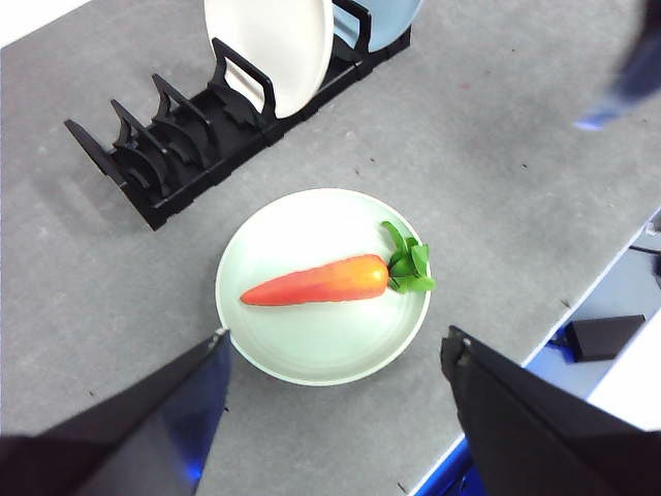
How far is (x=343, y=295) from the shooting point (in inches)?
17.04

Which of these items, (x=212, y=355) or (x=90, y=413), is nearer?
(x=90, y=413)

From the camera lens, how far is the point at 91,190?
536mm

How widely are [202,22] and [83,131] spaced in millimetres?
294

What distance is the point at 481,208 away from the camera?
1.626 feet

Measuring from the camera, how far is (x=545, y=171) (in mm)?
515

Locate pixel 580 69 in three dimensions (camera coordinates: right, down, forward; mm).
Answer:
(302, -223, 588)

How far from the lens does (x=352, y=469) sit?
0.380 meters

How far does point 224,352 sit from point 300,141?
1.516 ft

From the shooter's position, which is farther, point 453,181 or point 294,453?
point 453,181

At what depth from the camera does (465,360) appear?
113 mm

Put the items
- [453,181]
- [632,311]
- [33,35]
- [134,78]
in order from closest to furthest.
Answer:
1. [453,181]
2. [134,78]
3. [33,35]
4. [632,311]

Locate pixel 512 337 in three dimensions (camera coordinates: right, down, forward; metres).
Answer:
(0.158, 0.080, 0.425)

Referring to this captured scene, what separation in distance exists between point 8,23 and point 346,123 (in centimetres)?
51.5

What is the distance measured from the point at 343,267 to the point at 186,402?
0.340 meters

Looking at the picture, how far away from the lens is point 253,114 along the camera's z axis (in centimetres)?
54.8

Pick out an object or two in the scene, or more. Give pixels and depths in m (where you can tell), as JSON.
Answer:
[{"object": "plate", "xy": [310, 350], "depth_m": 0.426}, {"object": "rack", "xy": [175, 155]}]

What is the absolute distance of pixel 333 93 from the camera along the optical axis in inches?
22.90
